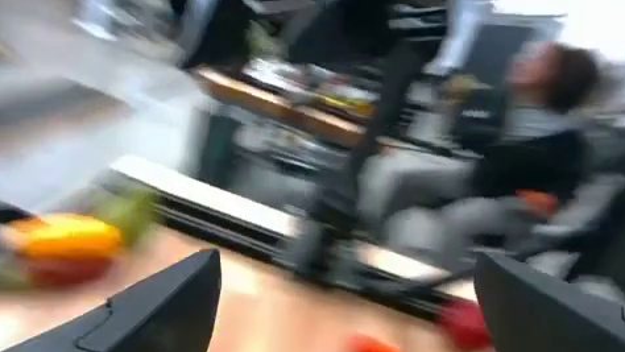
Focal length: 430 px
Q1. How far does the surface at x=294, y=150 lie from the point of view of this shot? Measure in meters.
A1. 2.781

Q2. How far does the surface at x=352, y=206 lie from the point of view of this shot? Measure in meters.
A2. 0.626

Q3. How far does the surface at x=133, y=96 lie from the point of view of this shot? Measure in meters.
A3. 3.667

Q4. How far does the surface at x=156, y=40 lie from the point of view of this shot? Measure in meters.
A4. 5.609

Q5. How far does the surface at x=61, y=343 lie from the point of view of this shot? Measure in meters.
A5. 0.060

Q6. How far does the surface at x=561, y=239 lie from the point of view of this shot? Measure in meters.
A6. 0.606

